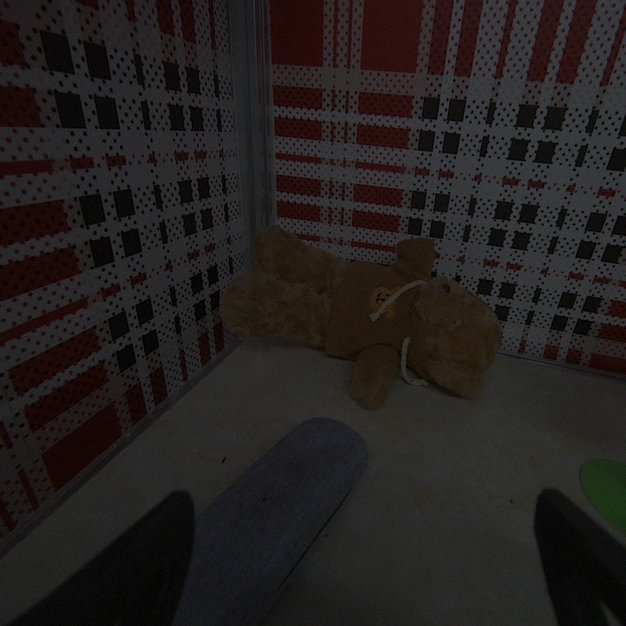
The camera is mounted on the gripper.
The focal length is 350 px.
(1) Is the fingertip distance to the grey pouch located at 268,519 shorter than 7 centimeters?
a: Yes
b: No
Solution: b
